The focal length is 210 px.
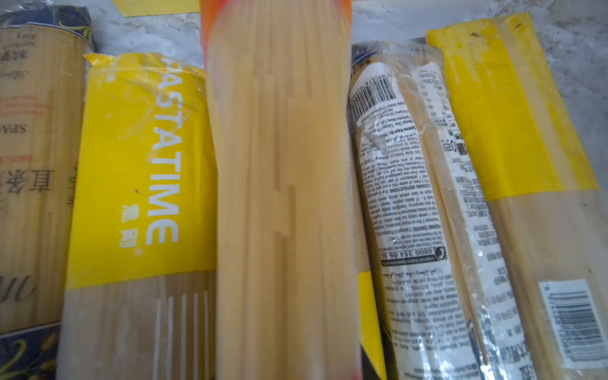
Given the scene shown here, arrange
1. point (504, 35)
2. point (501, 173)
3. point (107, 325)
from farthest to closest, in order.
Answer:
point (504, 35)
point (501, 173)
point (107, 325)

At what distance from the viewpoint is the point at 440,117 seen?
0.139 metres

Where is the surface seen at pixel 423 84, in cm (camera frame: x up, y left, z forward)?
(7.4, -8.5, 14.6)

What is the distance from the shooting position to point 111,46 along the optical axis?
0.607 ft

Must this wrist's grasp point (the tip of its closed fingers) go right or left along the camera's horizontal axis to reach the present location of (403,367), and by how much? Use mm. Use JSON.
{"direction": "right", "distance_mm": 54}

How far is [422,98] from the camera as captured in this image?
142 mm

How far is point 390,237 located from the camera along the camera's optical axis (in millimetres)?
119

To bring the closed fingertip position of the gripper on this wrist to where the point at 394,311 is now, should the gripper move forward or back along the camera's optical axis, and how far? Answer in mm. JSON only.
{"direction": "forward", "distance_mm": 20}

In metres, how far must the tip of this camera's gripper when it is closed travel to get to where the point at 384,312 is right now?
0.054

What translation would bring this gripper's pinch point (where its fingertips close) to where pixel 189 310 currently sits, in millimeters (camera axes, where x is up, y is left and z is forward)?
(-2, 56, 15)

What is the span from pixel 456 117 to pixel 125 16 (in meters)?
0.292

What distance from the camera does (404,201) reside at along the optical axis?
0.120 m

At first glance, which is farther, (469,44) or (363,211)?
(469,44)

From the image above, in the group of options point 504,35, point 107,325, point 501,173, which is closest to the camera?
point 107,325

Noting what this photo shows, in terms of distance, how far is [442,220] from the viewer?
11.8 centimetres

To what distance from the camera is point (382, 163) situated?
0.420ft

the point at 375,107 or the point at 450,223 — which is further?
the point at 375,107

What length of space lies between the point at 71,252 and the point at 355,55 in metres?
0.212

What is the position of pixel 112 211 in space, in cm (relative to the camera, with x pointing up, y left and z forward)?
(-0.6, 10.4, 11.8)

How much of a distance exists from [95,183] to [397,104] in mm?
188

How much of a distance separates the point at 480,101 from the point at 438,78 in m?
0.032

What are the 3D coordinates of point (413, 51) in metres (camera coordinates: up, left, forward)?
(0.101, -0.082, 0.154)

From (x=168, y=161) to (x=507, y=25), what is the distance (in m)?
0.265

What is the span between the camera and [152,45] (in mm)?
187

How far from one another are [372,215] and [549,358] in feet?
0.363

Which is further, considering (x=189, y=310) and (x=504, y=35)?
(x=504, y=35)

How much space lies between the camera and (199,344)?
0.107m
